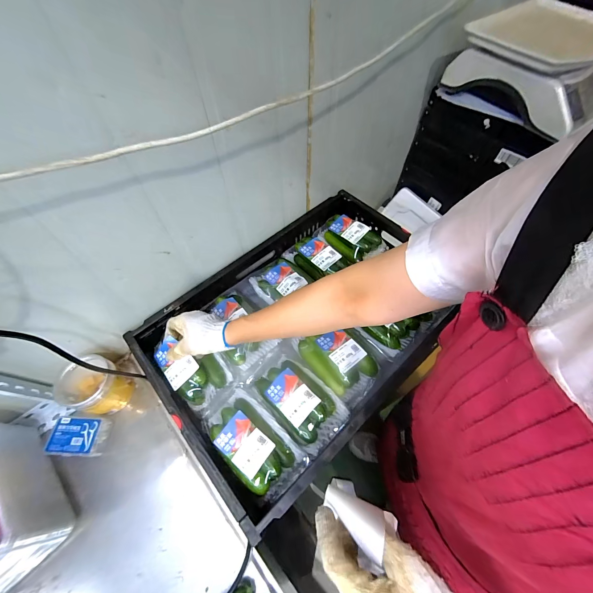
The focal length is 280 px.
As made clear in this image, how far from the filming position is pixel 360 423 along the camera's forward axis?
42.6 cm

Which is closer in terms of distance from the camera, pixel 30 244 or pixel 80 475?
pixel 30 244

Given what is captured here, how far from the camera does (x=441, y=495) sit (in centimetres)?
31.4

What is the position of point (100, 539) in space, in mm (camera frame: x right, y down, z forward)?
(-298, 368, 419)

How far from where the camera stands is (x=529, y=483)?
19.5 centimetres

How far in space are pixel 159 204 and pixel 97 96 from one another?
0.461 ft

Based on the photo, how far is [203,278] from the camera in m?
0.574

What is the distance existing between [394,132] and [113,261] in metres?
0.707

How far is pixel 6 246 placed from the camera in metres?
0.318

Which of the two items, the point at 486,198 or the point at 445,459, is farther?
the point at 445,459

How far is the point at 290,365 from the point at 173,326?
0.712ft

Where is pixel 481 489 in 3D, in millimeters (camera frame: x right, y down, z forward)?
(161, 169, 242)

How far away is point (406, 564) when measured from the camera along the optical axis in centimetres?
23.9

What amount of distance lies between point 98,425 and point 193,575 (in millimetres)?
273

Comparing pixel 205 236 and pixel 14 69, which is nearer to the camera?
pixel 14 69

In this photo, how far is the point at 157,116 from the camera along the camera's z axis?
333 mm

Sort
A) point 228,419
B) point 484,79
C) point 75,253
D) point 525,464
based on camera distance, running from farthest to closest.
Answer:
point 484,79 > point 228,419 > point 75,253 > point 525,464

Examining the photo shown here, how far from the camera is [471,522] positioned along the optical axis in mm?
265

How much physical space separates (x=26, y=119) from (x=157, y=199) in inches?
6.00

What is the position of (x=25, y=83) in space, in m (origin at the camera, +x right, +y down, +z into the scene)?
(-0.243, -0.191, 0.248)

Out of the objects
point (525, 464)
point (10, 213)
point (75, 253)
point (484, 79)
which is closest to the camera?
point (525, 464)

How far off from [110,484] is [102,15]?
621 mm

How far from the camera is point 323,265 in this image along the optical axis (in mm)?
599
